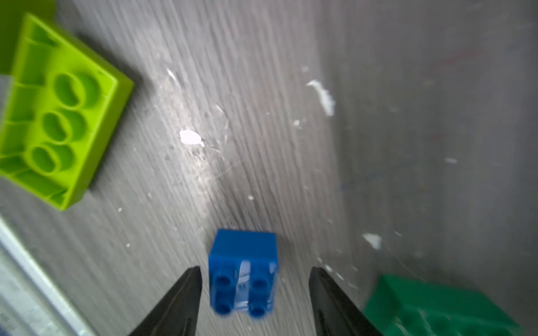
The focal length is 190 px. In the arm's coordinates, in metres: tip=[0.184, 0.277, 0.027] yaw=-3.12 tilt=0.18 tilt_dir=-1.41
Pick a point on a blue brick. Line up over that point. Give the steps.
Blue brick: at (243, 259)
Spot straight below the gripper: (260, 276)
Error right in the picture: about -0.008 m
Error up in the picture: about 0.014 m
Picture right, in the arm's axes = (cos(yaw), sin(yaw)) = (cos(-3.12), sin(-3.12)) = (-1.000, -0.022)
Picture up, in the arm's axes = (-sin(yaw), cos(yaw)) = (0.022, -1.000)
Move = error right * picture right + error up * picture up = -0.008 * (-1.000, -0.022) + 0.014 * (0.022, -1.000) = (0.008, -0.014) m
Goal = tip + move = (0.184, 0.277) + (0.008, -0.014) = (0.192, 0.263) m
Distance to move = sqrt(0.008^2 + (-0.014)^2) = 0.016 m
Lined up to begin with (within 0.02 m)? 0.016 < 0.02, so yes
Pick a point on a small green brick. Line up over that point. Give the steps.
Small green brick: at (410, 307)
Spot straight below the gripper: (260, 276)
Error right in the picture: about 0.074 m
Error up in the picture: about -0.012 m
Picture right, in the arm's axes = (cos(yaw), sin(yaw)) = (cos(-3.12), sin(-3.12)) = (-1.000, -0.022)
Picture up, in the arm's axes = (-sin(yaw), cos(yaw)) = (0.022, -1.000)
Move = error right * picture right + error up * picture up = 0.074 * (-1.000, -0.022) + (-0.012) * (0.022, -1.000) = (-0.074, 0.010) m
Goal = tip + move = (0.184, 0.277) + (-0.074, 0.010) = (0.110, 0.287) m
Distance to move = sqrt((-0.074)^2 + 0.010^2) = 0.075 m
Lined up to begin with (within 0.02 m)? 0.075 >= 0.02, so no
